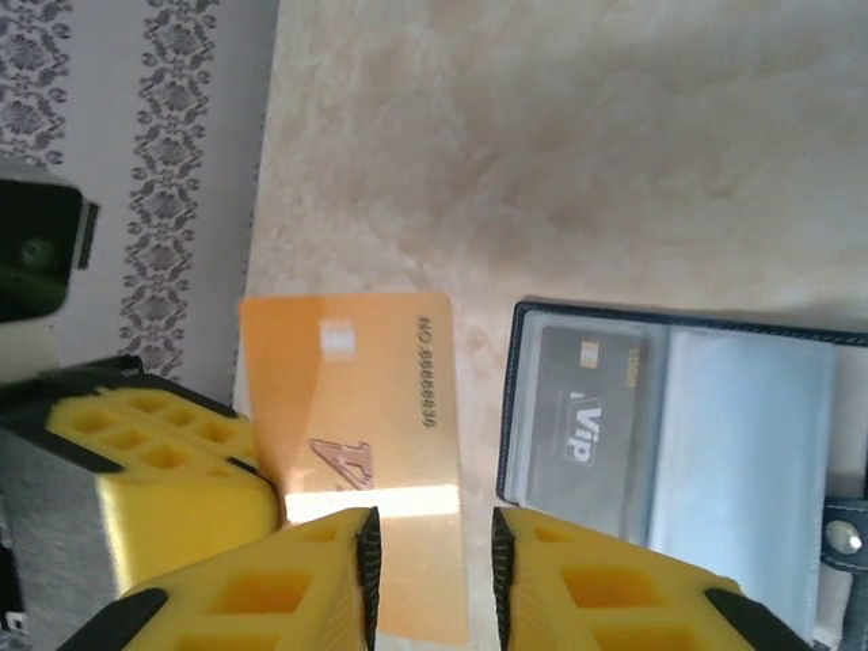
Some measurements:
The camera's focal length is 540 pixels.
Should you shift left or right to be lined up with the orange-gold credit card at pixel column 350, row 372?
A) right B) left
B
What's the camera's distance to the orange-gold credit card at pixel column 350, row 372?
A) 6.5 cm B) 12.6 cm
B
